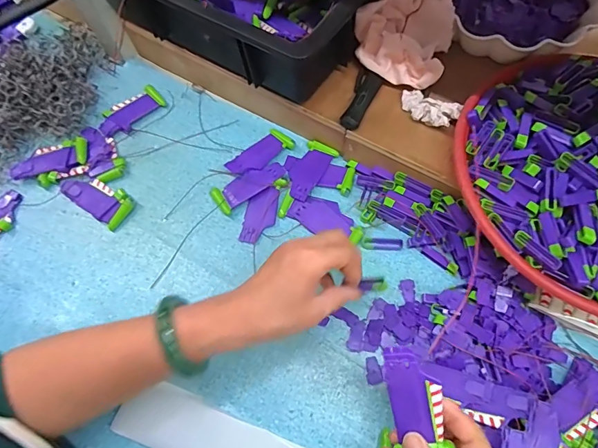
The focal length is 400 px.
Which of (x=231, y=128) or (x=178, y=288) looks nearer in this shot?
(x=178, y=288)

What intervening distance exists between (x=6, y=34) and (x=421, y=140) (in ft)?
1.958

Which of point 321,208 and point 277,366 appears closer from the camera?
point 277,366

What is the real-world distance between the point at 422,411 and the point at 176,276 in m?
0.301

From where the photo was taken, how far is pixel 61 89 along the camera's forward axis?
548 millimetres

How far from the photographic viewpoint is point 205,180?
0.509 metres

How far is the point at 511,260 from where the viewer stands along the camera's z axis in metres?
0.373

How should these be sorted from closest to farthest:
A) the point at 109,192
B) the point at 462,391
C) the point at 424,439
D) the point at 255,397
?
1. the point at 424,439
2. the point at 462,391
3. the point at 255,397
4. the point at 109,192

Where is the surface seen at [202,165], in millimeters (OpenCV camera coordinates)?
(-120, -74, 520)

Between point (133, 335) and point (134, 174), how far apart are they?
0.814 feet

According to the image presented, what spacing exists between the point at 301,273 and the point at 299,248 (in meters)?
0.020

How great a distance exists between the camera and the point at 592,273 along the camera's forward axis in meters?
0.345

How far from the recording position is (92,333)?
34.0 centimetres

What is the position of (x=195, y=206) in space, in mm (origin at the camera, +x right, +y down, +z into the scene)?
(-124, -21, 498)

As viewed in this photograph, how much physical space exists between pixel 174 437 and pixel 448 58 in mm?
534

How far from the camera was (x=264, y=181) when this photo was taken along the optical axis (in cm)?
49.7

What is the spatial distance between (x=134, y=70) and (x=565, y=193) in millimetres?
583

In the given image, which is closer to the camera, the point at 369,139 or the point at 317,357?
the point at 317,357

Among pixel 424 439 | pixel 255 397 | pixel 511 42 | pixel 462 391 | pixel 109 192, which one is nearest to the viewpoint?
pixel 424 439

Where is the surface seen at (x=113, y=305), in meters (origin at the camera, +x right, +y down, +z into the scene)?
(-0.203, 0.090, 0.459)

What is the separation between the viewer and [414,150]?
1.476ft

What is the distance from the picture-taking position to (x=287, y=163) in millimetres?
510

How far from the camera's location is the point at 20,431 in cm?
31.2
